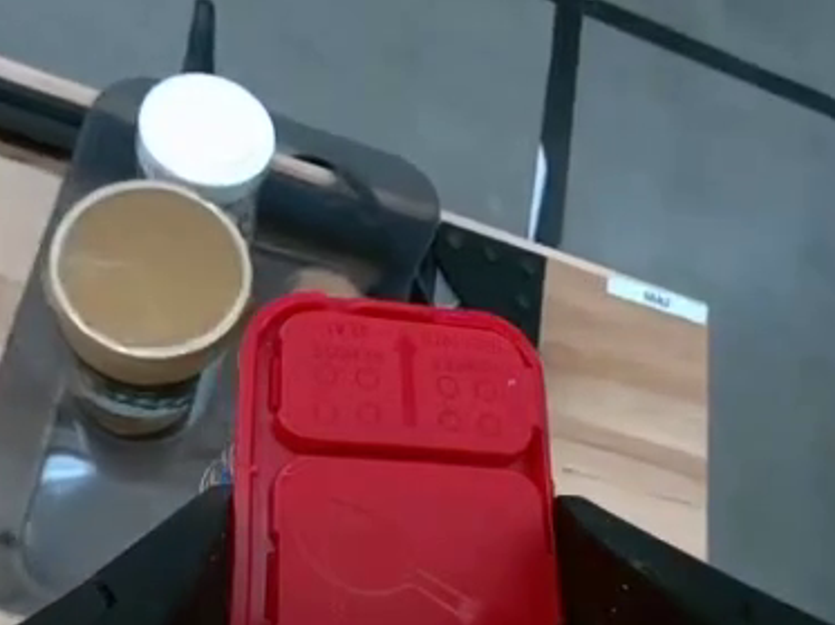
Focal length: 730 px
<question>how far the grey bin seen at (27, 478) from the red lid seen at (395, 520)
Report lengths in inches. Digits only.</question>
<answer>10</answer>
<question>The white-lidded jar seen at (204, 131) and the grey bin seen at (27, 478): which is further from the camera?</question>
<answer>grey bin</answer>
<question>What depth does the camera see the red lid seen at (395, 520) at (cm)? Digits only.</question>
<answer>10</answer>
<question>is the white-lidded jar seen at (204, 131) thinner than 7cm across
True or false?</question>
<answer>True</answer>
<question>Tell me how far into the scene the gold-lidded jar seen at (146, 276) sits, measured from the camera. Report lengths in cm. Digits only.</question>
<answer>22</answer>
